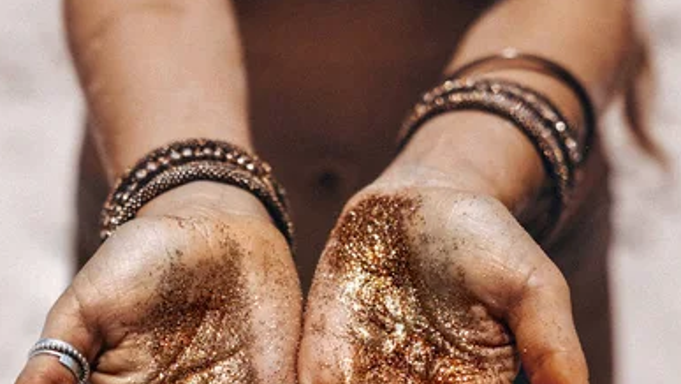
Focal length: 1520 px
Between the bracelet @ (189, 171) and the stacked bangle @ (518, 113), how far is it (cm)?
around 13.5 cm

Looking at this picture, how long is the stacked bangle @ (518, 113) (cm)?
around 6.5 cm

